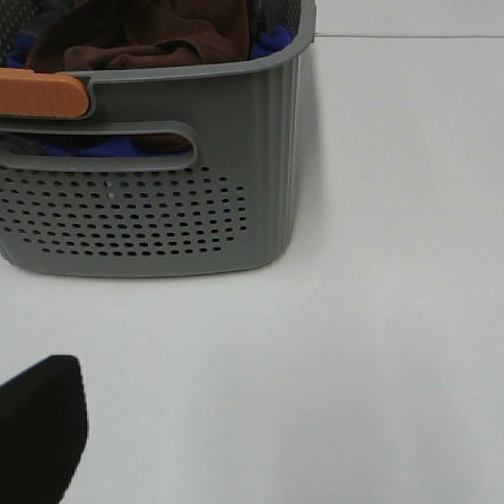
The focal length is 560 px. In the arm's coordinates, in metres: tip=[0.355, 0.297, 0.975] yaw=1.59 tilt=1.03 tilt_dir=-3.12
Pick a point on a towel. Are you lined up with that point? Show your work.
Towel: at (147, 34)
Where the gripper would land, going straight down: below the picture
Gap right in the picture ≈ -0.130 m
Gap up in the picture ≈ 0.371 m
Picture right, in the arm's axes = (cos(yaw), sin(yaw)) = (cos(1.59), sin(1.59)) = (-0.019, 1.000)
Picture up, in the arm's axes = (-sin(yaw), cos(yaw)) = (-1.000, -0.019)
Move = gap right * picture right + gap up * picture up = -0.130 * (-0.019, 1.000) + 0.371 * (-1.000, -0.019) = (-0.369, -0.137) m
Target = tip + move = (0.355, 0.297) + (-0.369, -0.137) = (-0.014, 0.160) m
Length of the move = sqrt((-0.369)^2 + (-0.137)^2) = 0.394 m
Lined up (within 0.02 m)? 0.394 >= 0.02, so no
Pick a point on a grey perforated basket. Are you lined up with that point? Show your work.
Grey perforated basket: at (142, 215)
Where the gripper would land, going straight down: below the picture
Gap right in the picture ≈ -0.109 m
Gap up in the picture ≈ 0.202 m
Picture right, in the arm's axes = (cos(yaw), sin(yaw)) = (cos(1.59), sin(1.59)) = (-0.019, 1.000)
Picture up, in the arm's axes = (-sin(yaw), cos(yaw)) = (-1.000, -0.019)
Move = gap right * picture right + gap up * picture up = -0.109 * (-0.019, 1.000) + 0.202 * (-1.000, -0.019) = (-0.200, -0.113) m
Target = tip + move = (0.355, 0.297) + (-0.200, -0.113) = (0.155, 0.184) m
Length of the move = sqrt((-0.200)^2 + (-0.113)^2) = 0.230 m
Lined up (within 0.02 m)? 0.230 >= 0.02, so no
